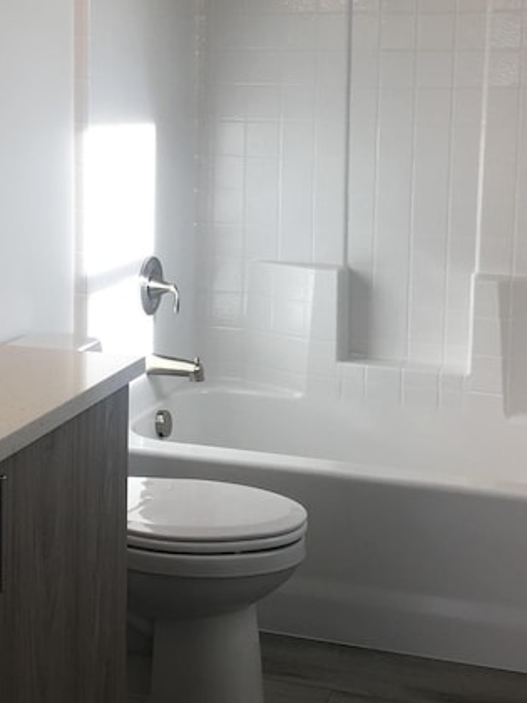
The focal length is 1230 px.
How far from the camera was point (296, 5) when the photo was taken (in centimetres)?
385

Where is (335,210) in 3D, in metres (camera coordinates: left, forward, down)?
(-0.23, 3.93, -0.45)

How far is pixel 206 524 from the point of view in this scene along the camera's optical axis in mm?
2552

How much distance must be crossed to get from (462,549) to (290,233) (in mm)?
1345

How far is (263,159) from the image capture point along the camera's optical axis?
13.1ft

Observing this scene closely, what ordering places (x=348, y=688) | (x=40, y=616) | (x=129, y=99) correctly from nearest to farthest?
(x=40, y=616) < (x=348, y=688) < (x=129, y=99)

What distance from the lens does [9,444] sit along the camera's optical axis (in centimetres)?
166

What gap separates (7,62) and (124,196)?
0.76m

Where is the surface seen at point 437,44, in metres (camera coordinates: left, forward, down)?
(-0.54, 3.74, -0.95)

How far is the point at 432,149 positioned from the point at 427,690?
1655 mm

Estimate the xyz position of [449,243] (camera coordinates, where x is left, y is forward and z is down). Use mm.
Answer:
(-581, 3845, -339)

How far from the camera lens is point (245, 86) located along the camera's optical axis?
396cm

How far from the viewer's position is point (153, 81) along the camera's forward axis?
365 cm

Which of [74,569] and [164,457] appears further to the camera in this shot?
[164,457]

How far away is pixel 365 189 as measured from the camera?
3.89m

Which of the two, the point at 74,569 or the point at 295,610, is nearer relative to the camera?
the point at 74,569

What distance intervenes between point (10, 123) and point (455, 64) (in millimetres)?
1519

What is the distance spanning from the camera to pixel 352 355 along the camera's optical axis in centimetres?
401

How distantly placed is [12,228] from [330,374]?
4.43 feet

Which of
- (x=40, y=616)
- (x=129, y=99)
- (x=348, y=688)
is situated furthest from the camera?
(x=129, y=99)

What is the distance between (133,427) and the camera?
11.5 ft

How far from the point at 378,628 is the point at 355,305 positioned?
3.91ft

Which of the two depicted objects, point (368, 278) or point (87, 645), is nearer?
point (87, 645)
